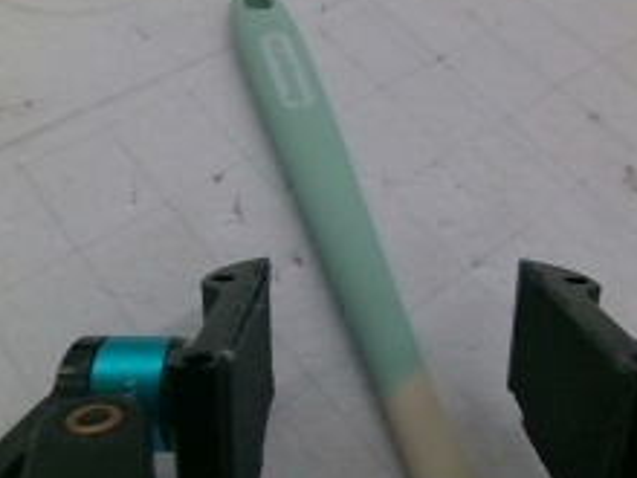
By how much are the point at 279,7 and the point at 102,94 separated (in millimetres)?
49

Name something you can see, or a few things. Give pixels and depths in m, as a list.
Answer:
- mint-green handle (322,175): 0.131 m

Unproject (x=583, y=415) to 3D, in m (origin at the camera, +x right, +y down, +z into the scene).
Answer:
(0.031, 0.021, 0.072)

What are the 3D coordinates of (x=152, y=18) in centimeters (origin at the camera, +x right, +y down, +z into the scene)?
(-4.1, -5.4, 15.9)

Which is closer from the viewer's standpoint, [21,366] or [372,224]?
[21,366]

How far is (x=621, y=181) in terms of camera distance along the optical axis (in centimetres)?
14.6

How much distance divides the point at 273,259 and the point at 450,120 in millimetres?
58

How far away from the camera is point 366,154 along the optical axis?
0.142m

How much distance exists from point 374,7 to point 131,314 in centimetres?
10.5

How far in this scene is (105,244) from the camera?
0.123m

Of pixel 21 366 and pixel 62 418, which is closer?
pixel 62 418

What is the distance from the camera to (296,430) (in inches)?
4.18

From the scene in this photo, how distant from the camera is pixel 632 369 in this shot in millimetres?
63

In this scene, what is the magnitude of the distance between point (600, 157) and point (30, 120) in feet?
0.425

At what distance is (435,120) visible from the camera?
5.91 inches

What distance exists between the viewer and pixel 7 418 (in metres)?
0.103

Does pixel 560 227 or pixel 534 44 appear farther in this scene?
pixel 534 44

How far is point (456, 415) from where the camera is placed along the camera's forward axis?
0.362 ft
